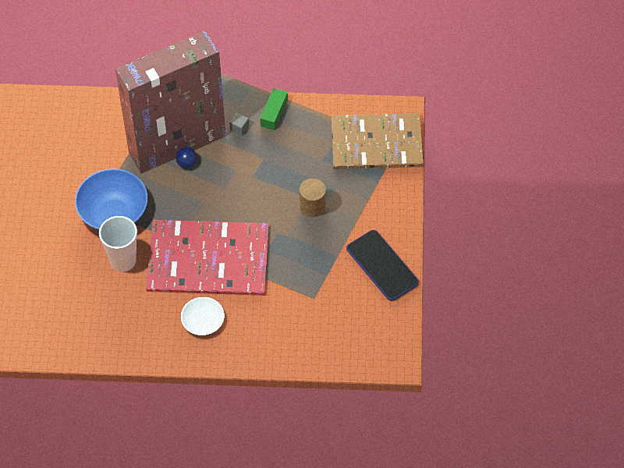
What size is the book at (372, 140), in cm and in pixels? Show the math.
True size: about 17.6 cm
Edge pixels: (332, 142), (421, 139)
Apparent size = sqrt((421 - 332)^2 + (142 - 139)^2) = 89 px
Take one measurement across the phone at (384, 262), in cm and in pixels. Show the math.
True size: about 7.2 cm
Edge pixels: (368, 276), (396, 253)
Apparent size = sqrt((396 - 368)^2 + (276 - 253)^2) = 36 px
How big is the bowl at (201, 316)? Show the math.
True size: about 7.9 cm
Edge pixels: (181, 316), (223, 316)
Apparent size = 223 - 181 = 42 px
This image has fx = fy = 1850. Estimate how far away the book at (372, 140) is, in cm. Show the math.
Distance = focal length * true size / apparent size = 1850 * 17.6 / 89 = 365.8 cm
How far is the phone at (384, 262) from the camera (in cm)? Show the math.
Distance = focal length * true size / apparent size = 1850 * 7.2 / 36 = 370.0 cm
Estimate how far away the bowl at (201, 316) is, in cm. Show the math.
Distance = focal length * true size / apparent size = 1850 * 7.9 / 42 = 348.0 cm
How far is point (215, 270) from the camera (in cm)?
353.8
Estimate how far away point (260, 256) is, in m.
3.554
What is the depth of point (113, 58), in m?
4.915
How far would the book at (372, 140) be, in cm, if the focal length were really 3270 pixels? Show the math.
Distance = focal length * true size / apparent size = 3270 * 17.6 / 89 = 646.7 cm
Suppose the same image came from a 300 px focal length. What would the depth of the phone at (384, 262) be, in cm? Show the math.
Distance = focal length * true size / apparent size = 300 * 7.2 / 36 = 60.0 cm
